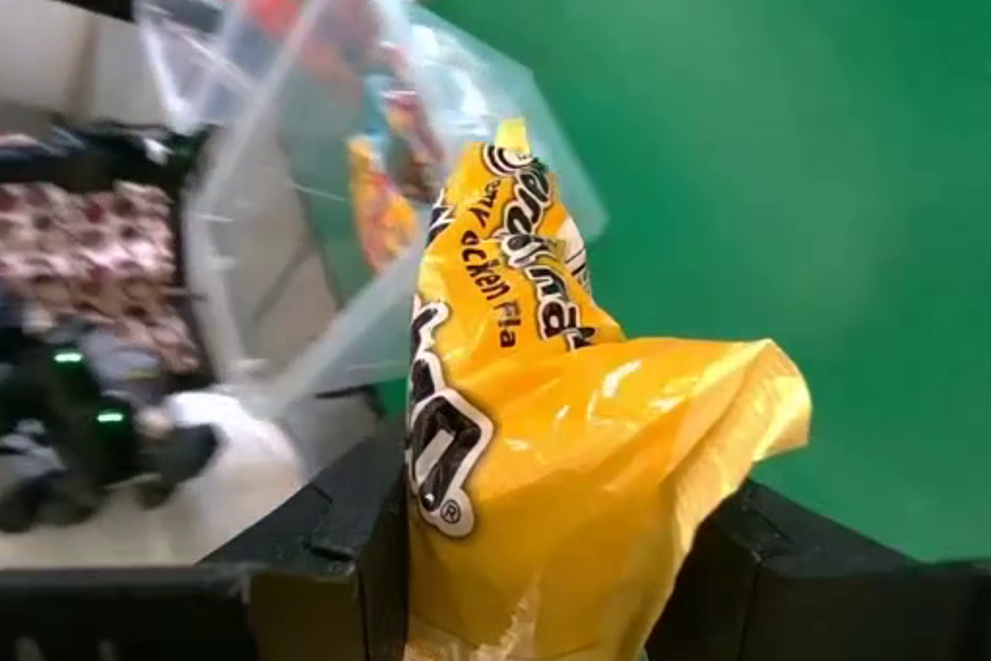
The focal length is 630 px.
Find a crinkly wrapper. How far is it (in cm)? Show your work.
Position in the image: (530, 433)
Edge pixels: (407, 400), (809, 411)
Apparent size = sqrt((809 - 407)**2 + (411 - 400)**2) = 402 px
Real size ~ 4.8 cm
Depth = focal length * real size / apparent size = 630 * 4.8 / 402 = 7.5 cm
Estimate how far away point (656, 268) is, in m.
0.370
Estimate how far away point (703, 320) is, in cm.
35.0
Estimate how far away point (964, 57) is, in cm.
26.5
